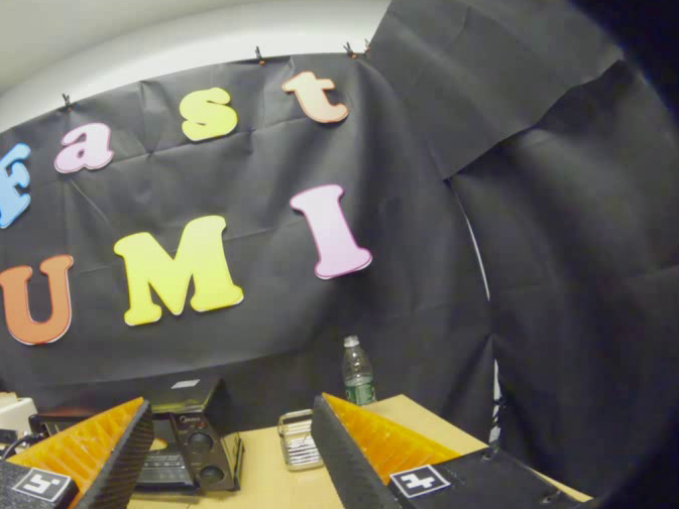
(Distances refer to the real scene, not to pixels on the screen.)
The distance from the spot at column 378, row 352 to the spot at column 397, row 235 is 38.5 centimetres.
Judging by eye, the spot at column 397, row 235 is 97.6 centimetres from the camera.
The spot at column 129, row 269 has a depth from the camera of 77.9 centimetres.
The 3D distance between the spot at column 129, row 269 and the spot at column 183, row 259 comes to 16.6 centimetres.
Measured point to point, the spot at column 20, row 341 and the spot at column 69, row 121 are 97.0 centimetres apart.
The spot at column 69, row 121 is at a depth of 82.8 centimetres.
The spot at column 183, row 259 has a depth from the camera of 83.4 centimetres.
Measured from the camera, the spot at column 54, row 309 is 67.2 centimetres away.
